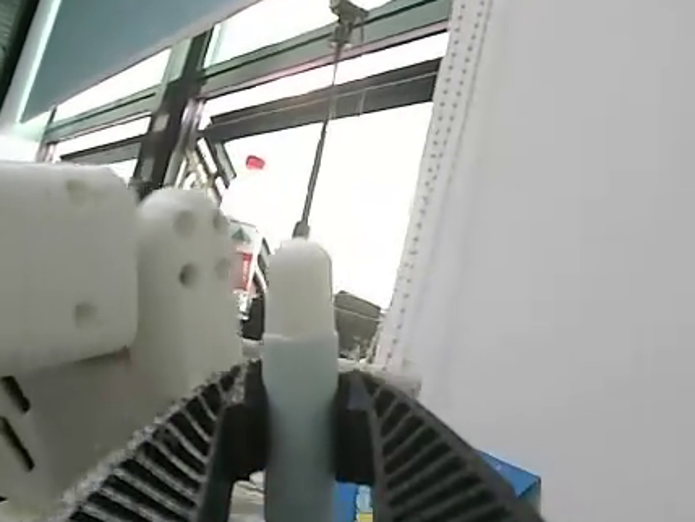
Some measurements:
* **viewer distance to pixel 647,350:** 48.9 cm
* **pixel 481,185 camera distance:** 63.4 cm
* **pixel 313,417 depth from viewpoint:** 12.9 cm
